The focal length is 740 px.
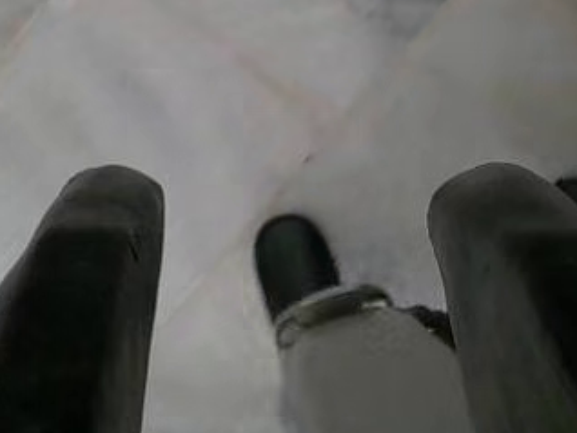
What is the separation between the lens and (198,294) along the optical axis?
2.148 feet

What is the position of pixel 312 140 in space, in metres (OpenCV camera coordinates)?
(0.021, -0.067, 0.641)

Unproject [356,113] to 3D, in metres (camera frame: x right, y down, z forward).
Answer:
(0.059, -0.091, 0.639)

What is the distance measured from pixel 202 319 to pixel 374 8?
0.31 meters

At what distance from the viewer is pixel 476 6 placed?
2.070 ft

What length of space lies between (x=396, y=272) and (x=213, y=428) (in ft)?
0.71

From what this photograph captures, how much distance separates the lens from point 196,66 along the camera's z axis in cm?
62.6

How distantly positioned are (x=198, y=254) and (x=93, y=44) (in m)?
0.21

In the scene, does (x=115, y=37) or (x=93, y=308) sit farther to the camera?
(x=115, y=37)

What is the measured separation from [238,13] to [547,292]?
58.2cm

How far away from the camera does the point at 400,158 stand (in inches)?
25.49

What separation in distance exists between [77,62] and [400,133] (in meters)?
0.29

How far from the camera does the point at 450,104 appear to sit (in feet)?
2.11

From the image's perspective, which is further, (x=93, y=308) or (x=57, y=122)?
(x=57, y=122)

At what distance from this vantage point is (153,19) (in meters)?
0.62

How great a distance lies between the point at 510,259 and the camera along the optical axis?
0.259 ft

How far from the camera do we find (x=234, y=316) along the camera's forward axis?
25.93 inches

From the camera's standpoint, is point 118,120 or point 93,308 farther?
point 118,120

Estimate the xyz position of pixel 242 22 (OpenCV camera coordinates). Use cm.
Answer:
(-4.0, -16.8, 62.2)

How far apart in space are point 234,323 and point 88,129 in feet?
0.71

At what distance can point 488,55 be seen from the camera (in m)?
0.64
